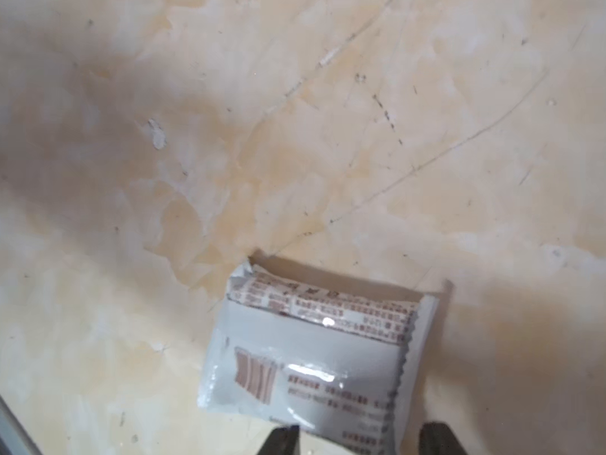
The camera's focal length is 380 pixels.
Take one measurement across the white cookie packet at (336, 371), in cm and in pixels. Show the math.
Real size ≈ 7.1 cm
Edge pixels: (208, 345), (413, 388)
Size in the image = √((413 − 208)² + (388 − 345)²) = 209 px
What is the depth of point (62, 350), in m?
0.19
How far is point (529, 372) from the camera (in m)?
0.11
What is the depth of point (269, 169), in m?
0.15
